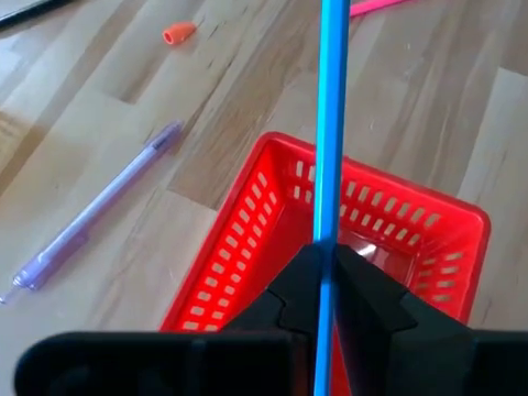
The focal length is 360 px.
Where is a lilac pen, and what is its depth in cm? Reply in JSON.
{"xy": [92, 209], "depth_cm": 22.0}
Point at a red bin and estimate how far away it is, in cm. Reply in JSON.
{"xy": [273, 238], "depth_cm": 20.8}
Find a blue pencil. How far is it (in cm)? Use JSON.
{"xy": [328, 131], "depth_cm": 9.3}
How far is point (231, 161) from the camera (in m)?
0.23
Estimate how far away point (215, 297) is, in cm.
17.1
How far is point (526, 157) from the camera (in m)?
0.23
